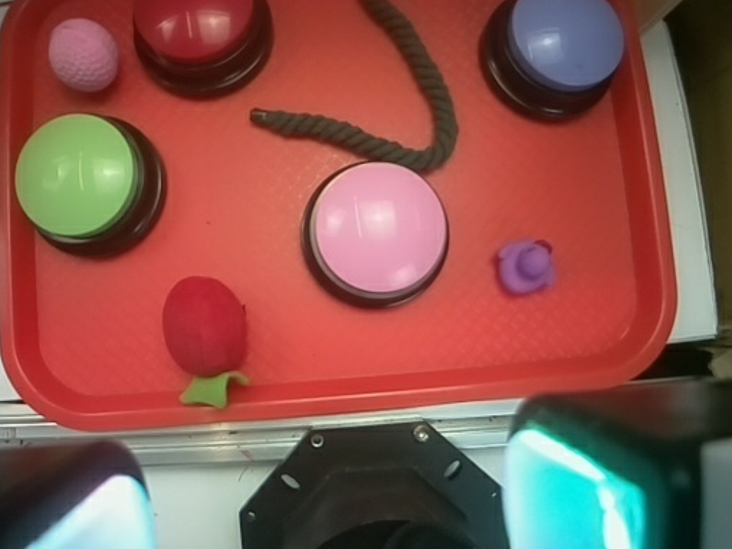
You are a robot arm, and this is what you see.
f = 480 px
Distance of point [76, 385] from the lens? Round it. 30 centimeters from the camera.
Distance of point [688, 97] from the lens? Round it. 38 centimeters from the camera.
Distance of point [68, 194] from the lens? Round it. 27 centimeters from the camera.
Distance of point [512, 167] from the lens? Round it. 34 centimeters from the camera.
